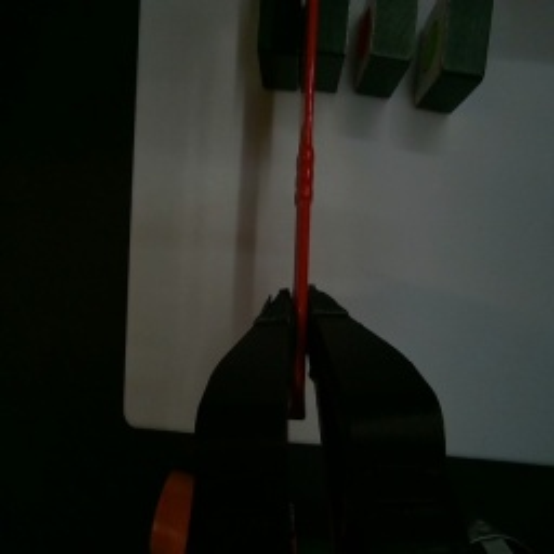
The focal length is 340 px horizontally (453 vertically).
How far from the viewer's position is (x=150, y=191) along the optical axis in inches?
8.03

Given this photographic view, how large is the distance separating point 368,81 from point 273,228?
8.1 cm

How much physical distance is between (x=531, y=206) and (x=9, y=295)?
32.1 cm

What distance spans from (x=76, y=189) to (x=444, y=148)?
223 mm

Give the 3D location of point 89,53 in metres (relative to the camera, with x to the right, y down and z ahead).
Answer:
(-0.114, -0.101, 0.202)

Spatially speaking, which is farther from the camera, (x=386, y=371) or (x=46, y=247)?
(x=46, y=247)

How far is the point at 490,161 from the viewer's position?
0.200 metres

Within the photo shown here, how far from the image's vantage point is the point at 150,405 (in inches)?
8.23

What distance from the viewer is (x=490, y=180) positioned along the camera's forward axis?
0.657 ft

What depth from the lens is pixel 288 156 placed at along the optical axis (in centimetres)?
20.2

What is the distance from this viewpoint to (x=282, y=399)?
0.076m

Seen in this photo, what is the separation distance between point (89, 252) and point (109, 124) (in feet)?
0.195

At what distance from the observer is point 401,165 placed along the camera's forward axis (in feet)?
0.659

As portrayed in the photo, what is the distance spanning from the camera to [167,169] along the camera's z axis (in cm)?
20.3

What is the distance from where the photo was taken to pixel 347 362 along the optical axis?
88mm

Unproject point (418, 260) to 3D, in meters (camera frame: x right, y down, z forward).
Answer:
(0.084, -0.008, 0.203)

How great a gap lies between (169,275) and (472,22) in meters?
0.188

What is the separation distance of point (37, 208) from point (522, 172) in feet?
0.964

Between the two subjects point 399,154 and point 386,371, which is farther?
point 399,154

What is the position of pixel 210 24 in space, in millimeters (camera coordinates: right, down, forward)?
(-41, -113, 200)

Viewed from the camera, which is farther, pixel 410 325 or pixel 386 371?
pixel 410 325
